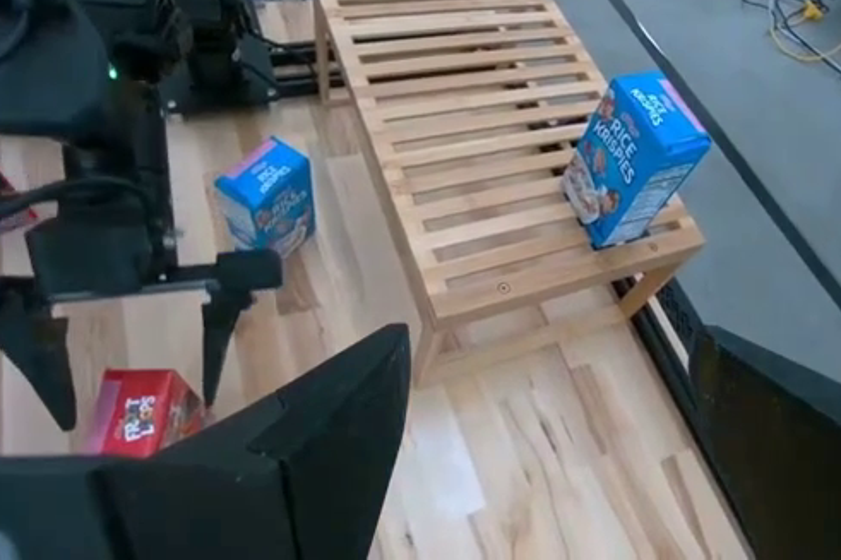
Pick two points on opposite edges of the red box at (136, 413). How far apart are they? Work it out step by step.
Actual size ≈ 7.6 cm
Opposite edges: (96, 413), (202, 413)
Apparent size = 202 - 96 = 106 px
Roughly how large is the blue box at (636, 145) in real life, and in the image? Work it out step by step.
Actual size ≈ 12.7 cm
Opposite edges: (579, 220), (675, 95)
Apparent size = sqrt((675 - 579)^2 + (220 - 95)^2) = 158 px
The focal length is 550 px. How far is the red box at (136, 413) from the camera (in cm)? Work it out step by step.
Depth = focal length * actual size / apparent size = 550 * 7.6 / 106 = 39.4 cm
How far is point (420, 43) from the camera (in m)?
0.54
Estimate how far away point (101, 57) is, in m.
0.27
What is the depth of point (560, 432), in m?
0.55
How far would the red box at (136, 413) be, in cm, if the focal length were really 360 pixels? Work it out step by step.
Depth = focal length * actual size / apparent size = 360 * 7.6 / 106 = 25.8 cm
